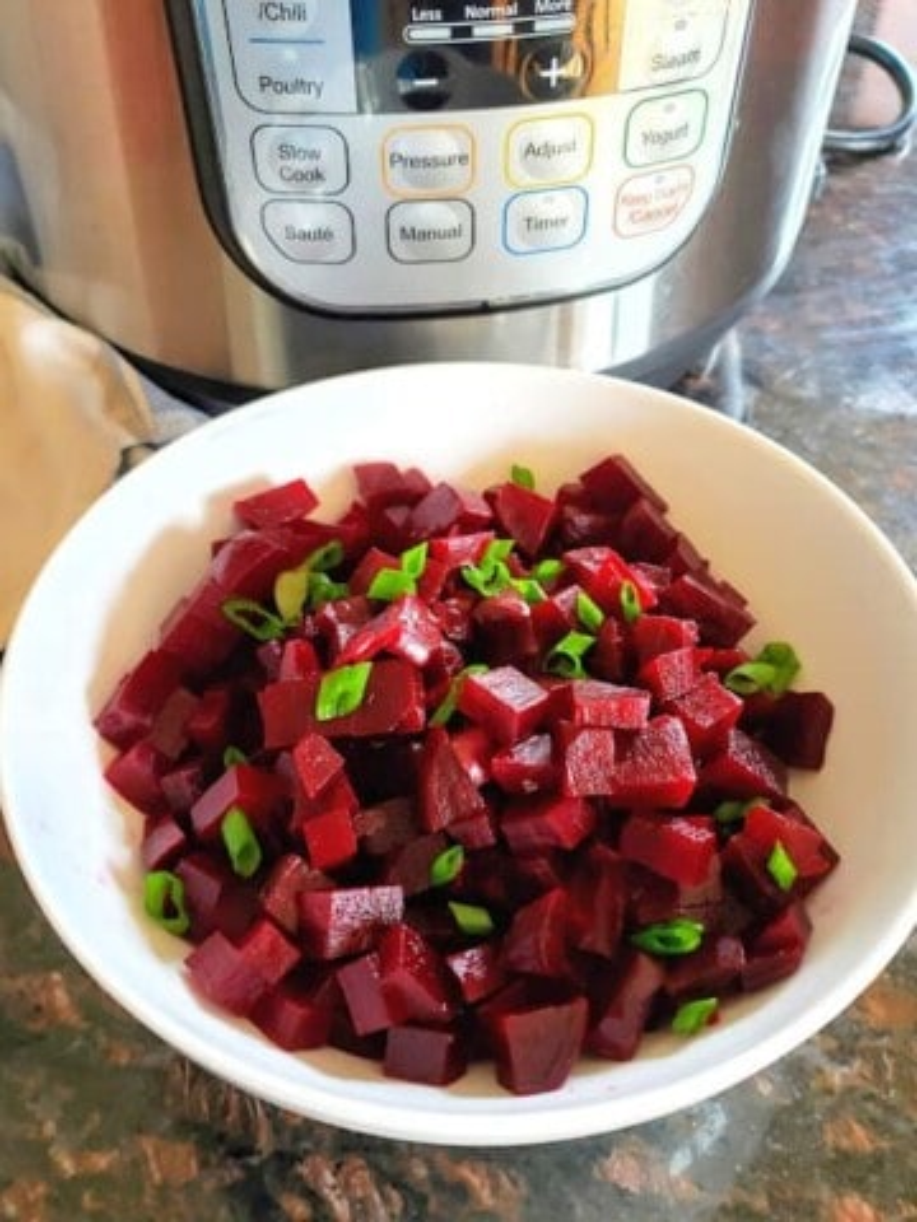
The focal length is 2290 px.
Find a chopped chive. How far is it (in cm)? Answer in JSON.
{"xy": [765, 670], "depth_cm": 53.3}
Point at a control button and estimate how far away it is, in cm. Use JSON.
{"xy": [301, 159], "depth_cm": 53.3}
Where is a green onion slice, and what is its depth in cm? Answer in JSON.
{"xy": [671, 938], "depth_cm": 47.7}
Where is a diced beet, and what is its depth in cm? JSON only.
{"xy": [625, 1006], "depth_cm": 46.6}
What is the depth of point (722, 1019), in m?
0.471
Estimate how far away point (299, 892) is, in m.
0.479
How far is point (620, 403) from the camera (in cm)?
57.6
